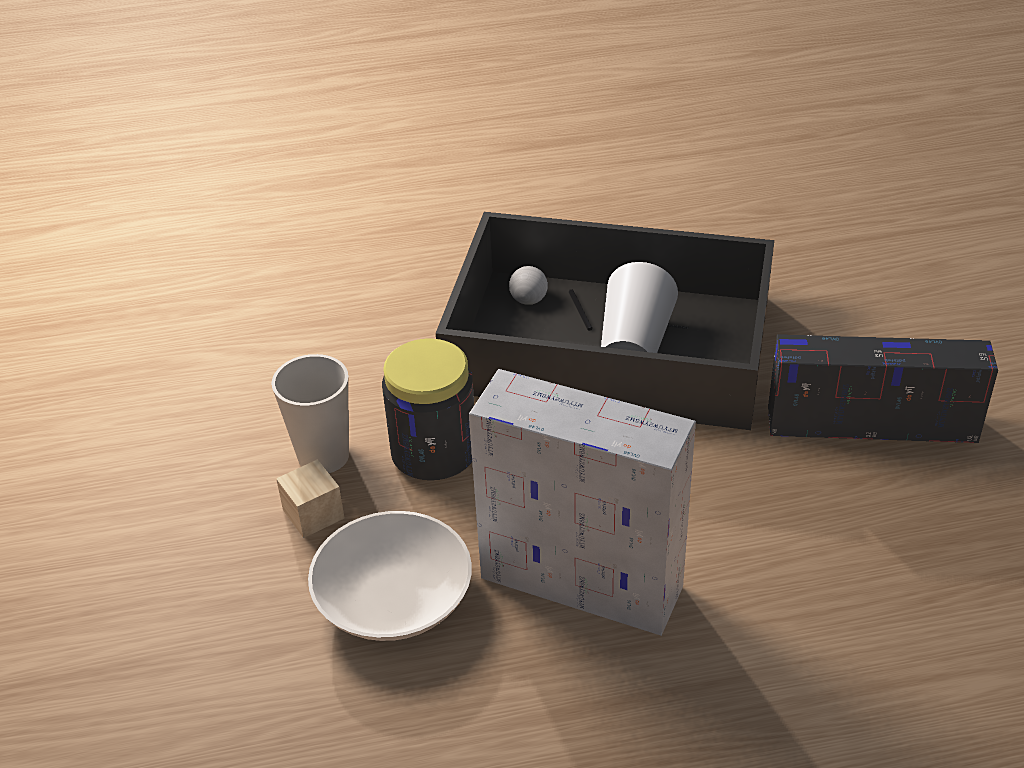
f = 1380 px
How far away from the viewer does the box seen at x=881, y=388 sit in metres? Number only.
Answer: 1.23
Compared with the point at x=621, y=351, is the point at x=772, y=683 farther from the camera? (Y/N)
Answer: N
Please tell me the depth of the cube seen at x=310, y=498 as seen from the camera. In metres, please. Number only.
Answer: 1.19
am i right that the point at x=339, y=19 is further from camera than the point at x=652, y=398
(Y/N)
Answer: Y
In this picture, how far from the camera is the point at x=550, y=221 in metres? Number only.
Answer: 1.42
Please report the distance between the lens and the point at x=311, y=86. In metres, please. Number only.
Answer: 1.79
Judging from the image, how far is the point at x=467, y=469 from the cube seen at x=310, y=498 in metres? Number only.
Answer: 0.15
The point at x=467, y=469 — depth in metres? Number only.
Answer: 1.27
